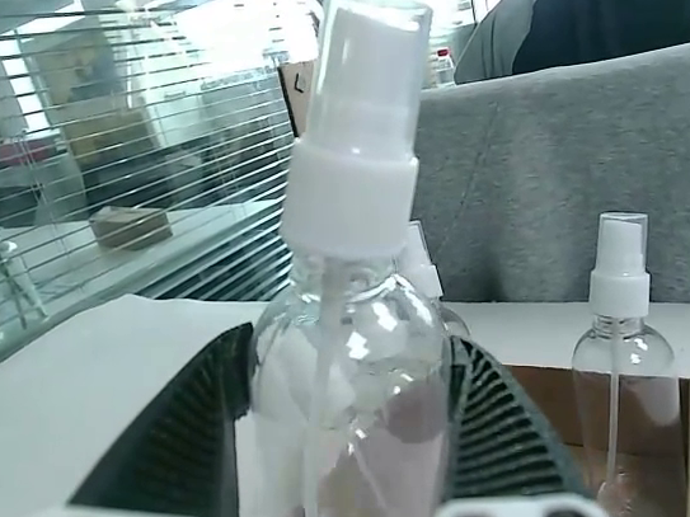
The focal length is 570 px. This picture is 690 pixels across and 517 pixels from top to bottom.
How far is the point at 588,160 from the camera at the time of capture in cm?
45.0

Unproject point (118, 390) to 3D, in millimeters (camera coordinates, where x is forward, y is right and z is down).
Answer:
(547, -211, 124)

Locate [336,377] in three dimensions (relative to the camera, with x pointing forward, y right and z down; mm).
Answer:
(112, -2, 23)

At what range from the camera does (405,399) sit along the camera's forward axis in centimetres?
11.6

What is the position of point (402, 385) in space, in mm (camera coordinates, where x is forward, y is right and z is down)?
(114, 11, 25)

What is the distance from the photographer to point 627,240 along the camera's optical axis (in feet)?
0.792

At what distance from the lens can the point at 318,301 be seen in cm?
11.0

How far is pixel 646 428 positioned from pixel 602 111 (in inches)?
10.55

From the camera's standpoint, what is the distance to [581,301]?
20.17 inches

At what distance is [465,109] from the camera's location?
48.2 cm

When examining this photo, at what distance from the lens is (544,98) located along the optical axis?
17.58 inches

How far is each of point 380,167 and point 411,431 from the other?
5.7 centimetres

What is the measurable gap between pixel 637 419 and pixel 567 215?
0.265 m

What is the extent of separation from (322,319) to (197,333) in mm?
544

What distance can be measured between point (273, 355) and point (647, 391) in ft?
0.638

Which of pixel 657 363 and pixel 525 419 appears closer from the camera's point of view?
pixel 525 419

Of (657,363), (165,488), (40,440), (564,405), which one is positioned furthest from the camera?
(40,440)

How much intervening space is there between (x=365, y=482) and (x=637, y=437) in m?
0.184

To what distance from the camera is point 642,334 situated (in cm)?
24.6

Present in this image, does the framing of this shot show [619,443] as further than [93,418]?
No

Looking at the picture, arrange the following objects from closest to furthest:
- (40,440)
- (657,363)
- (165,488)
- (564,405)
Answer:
(165,488)
(657,363)
(564,405)
(40,440)

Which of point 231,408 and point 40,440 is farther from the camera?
point 40,440

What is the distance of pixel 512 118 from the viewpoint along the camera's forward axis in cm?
46.4
